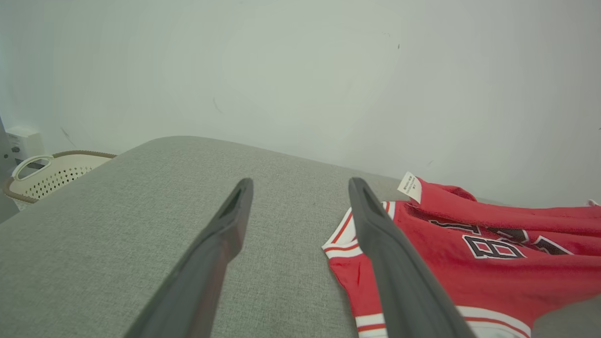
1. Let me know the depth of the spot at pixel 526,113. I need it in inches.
21.4 inches.
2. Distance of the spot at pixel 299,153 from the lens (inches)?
24.4 inches.
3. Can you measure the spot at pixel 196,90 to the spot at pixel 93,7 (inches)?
11.2 inches.
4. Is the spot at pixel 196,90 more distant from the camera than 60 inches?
No.
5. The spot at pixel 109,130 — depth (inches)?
24.7 inches.
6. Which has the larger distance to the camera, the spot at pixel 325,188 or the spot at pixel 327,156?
The spot at pixel 327,156.
